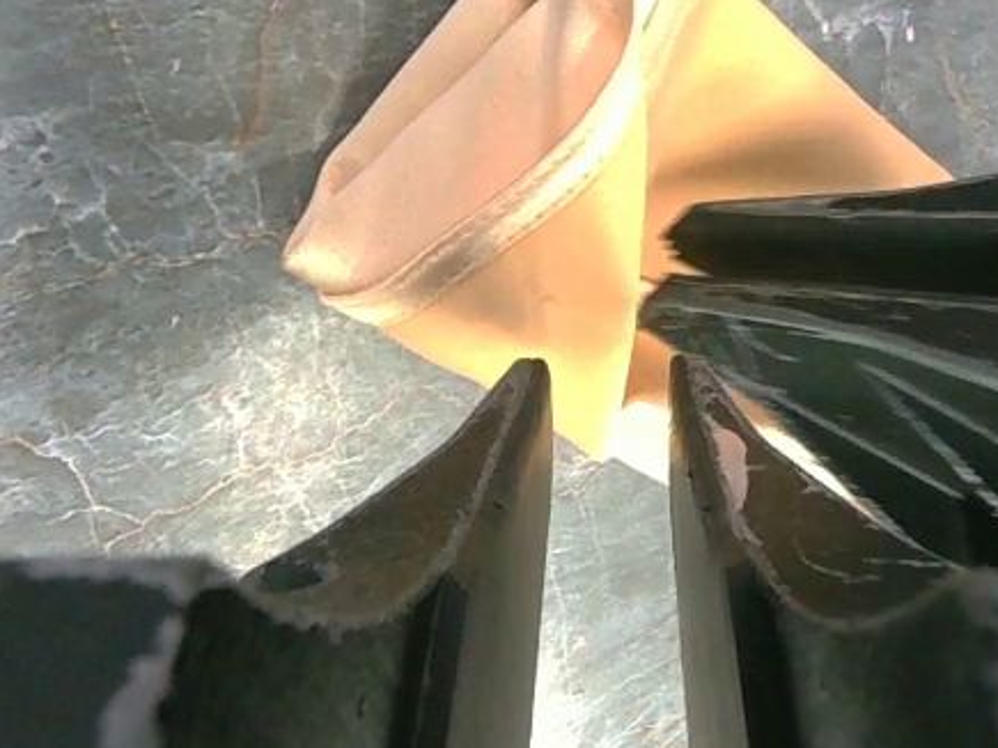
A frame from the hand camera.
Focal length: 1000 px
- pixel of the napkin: (549, 164)
